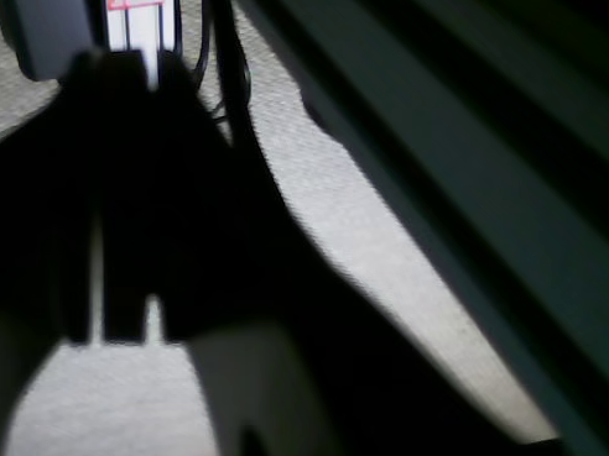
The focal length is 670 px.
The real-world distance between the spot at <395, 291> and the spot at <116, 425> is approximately 50.0 cm.
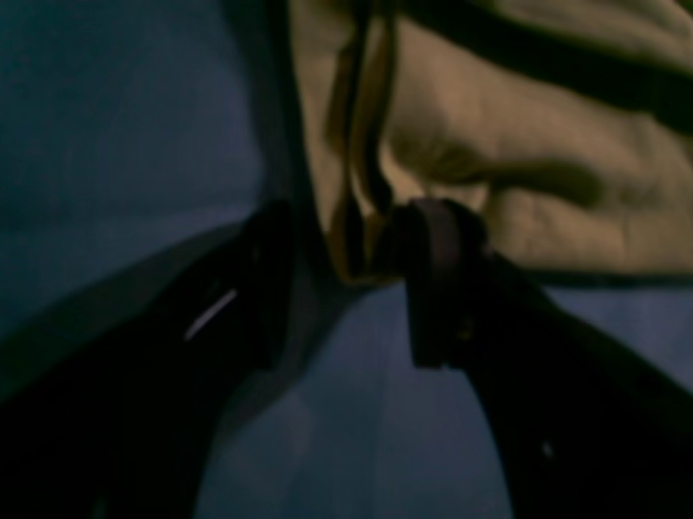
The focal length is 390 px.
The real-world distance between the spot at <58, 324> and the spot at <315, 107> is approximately 8.8 cm.
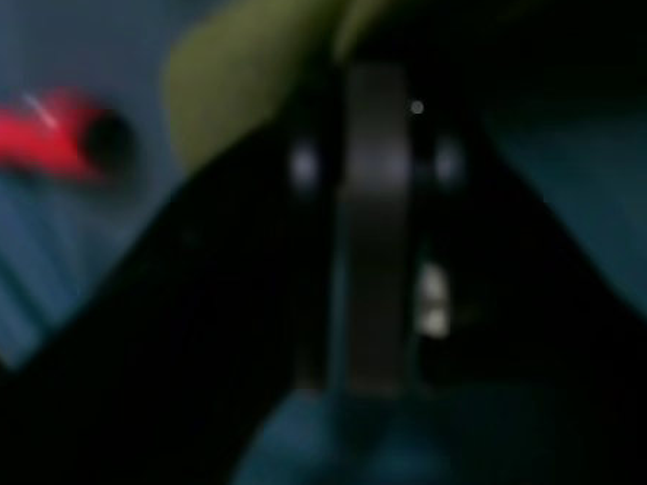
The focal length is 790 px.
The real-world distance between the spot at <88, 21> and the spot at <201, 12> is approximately 4.8 cm.
